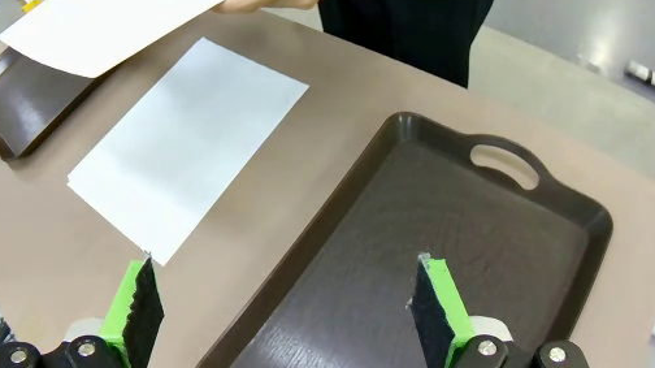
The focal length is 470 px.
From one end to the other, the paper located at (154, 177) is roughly 29.4 cm.
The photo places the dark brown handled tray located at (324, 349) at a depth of 42.2 cm.
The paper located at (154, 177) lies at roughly 58.7 cm from the camera.
